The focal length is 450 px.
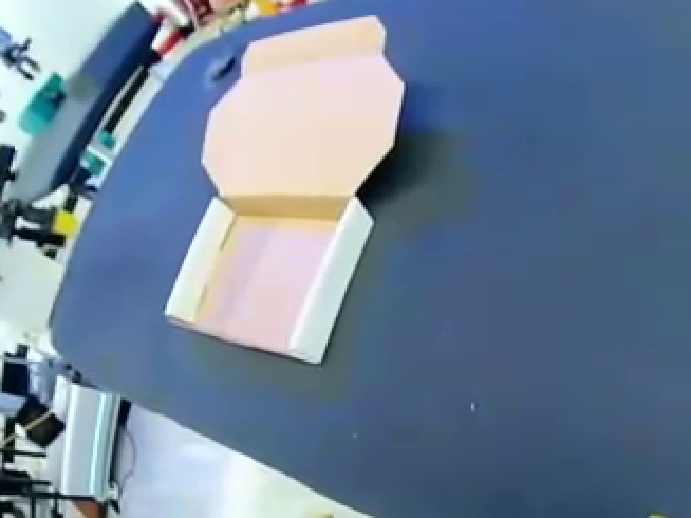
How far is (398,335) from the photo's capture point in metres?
0.357

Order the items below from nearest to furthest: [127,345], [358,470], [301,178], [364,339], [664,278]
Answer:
[664,278]
[358,470]
[364,339]
[301,178]
[127,345]

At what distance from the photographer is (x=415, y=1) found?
1.942 feet

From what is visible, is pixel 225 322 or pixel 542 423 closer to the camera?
pixel 542 423

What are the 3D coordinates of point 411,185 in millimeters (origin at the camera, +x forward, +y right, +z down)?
(420, 60, -71)

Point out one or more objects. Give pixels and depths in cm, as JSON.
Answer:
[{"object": "box", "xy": [275, 265], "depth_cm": 45.6}]

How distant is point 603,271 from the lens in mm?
296

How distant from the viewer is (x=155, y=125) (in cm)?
81.3

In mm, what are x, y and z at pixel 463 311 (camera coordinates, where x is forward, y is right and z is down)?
(338, 93, 41)

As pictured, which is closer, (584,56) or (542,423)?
(542,423)

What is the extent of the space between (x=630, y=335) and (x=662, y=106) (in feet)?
0.795

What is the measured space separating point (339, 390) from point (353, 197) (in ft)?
0.544

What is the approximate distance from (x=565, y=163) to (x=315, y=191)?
0.741 feet

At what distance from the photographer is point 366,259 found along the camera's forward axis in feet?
1.331

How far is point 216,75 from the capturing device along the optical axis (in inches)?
30.15

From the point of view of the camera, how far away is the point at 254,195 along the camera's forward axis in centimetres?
46.2

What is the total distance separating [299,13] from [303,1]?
2.019 meters

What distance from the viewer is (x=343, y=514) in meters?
1.009
